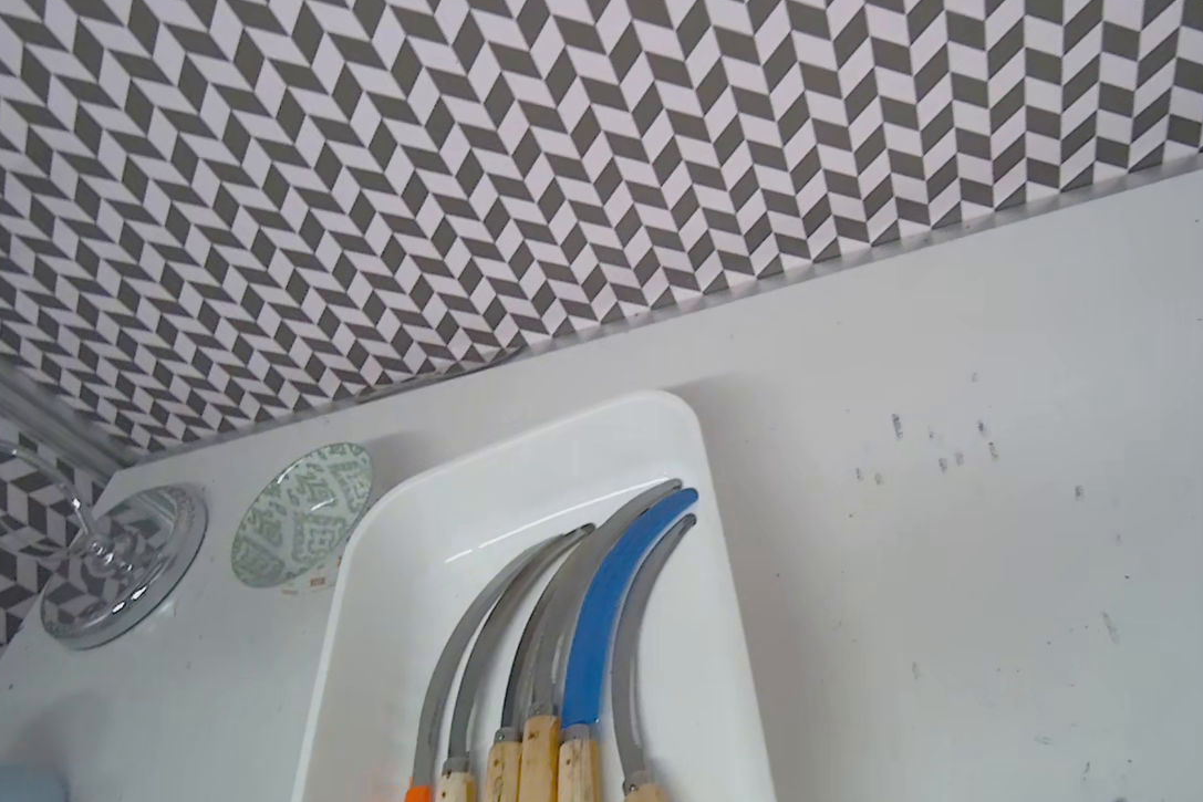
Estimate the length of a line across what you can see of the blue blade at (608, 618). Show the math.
Actual size ≈ 14.3 cm
Endpoints: (561, 721), (663, 499)
Apparent size = √((663 - 561)² + (721 - 499)²) = 244 px
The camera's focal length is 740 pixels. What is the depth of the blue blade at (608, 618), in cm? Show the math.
Depth = focal length × actual size / apparent size = 740 × 14.3 / 244 = 43.4 cm
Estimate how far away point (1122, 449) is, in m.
0.42
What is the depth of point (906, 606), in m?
0.41
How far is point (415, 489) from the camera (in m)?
0.51
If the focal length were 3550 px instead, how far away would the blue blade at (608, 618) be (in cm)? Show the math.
Depth = focal length × actual size / apparent size = 3550 × 14.3 / 244 = 208.1 cm
